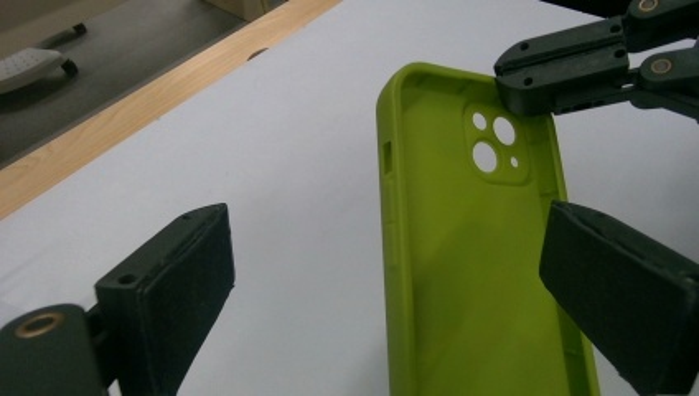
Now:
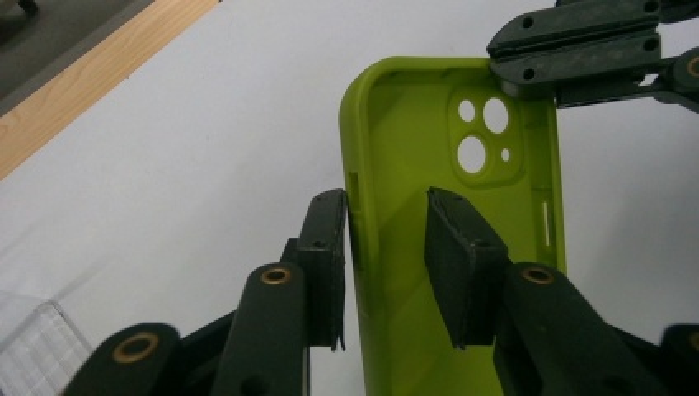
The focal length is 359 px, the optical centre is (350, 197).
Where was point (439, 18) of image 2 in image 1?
hidden
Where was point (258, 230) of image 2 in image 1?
[267, 260]
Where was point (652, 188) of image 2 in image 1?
[653, 236]
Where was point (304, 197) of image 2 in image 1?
[315, 231]
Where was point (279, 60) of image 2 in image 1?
[298, 109]
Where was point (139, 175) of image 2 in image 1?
[157, 205]
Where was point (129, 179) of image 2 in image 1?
[147, 207]
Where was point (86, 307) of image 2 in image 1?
hidden
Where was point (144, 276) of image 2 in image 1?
hidden
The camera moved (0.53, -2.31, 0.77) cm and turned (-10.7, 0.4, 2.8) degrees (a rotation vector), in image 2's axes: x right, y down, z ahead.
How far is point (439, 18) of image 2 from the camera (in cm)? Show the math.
Match in image 1: hidden, so can't triangulate
Estimated depth ≈ 31.4 cm
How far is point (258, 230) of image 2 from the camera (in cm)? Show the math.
Match in image 1: (267, 260)
Lens distortion: small
With the camera's turn undone = (267, 260) rotated by (10.7, -0.4, -2.8) degrees = (267, 196)
Parallax in y = 196 - 230 = -34 px
Pixels from centre = 196 - 197 = -1 px
Depth = (focal length * move down - pixels from centre * move ahead) / parallax = (359 * (-2.31) - (-1) * 0.77) / (-34) = (-829.29 - (-0.77)) / (-34) = -828.52 / (-34) = 24.4 cm
